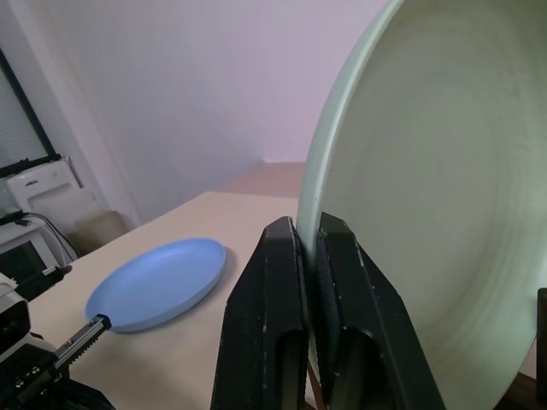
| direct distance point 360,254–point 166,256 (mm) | 499 |
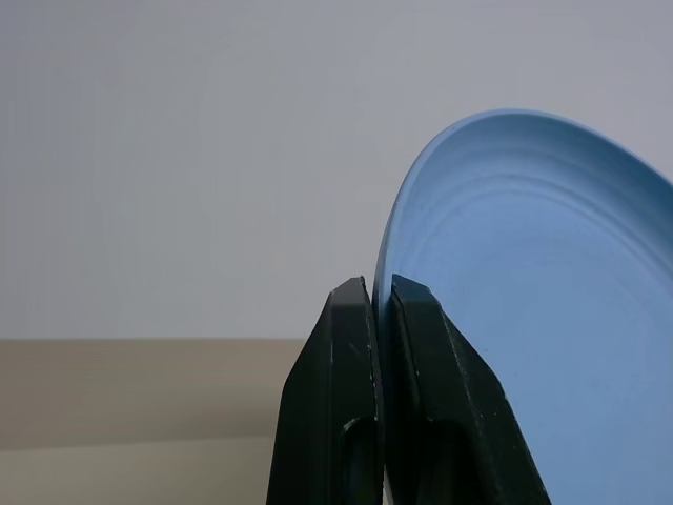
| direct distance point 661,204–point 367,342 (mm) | 175 |
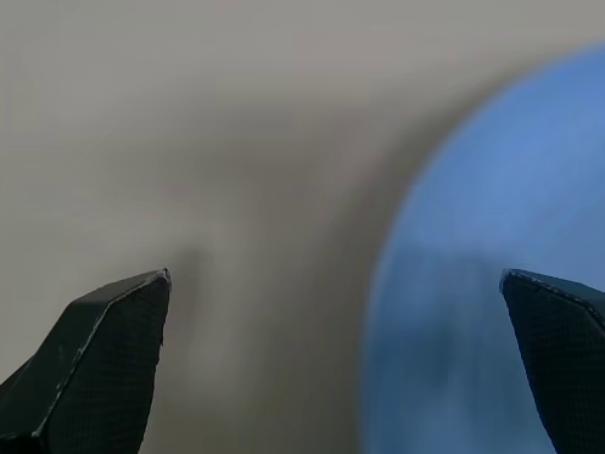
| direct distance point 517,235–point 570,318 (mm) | 42 |
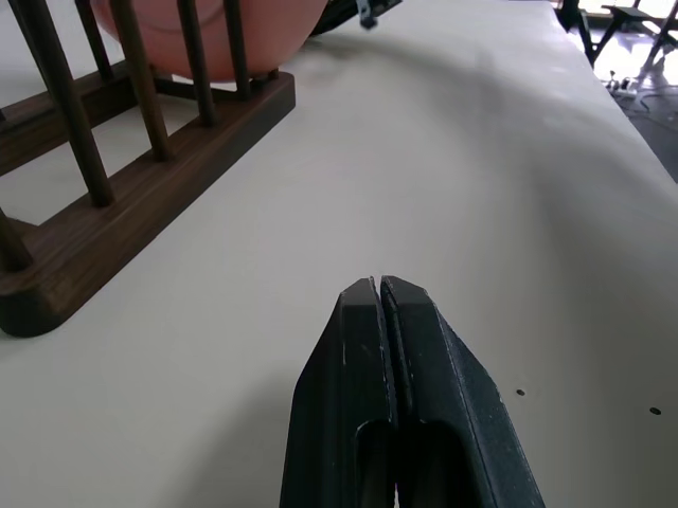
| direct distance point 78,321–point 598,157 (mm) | 269 |
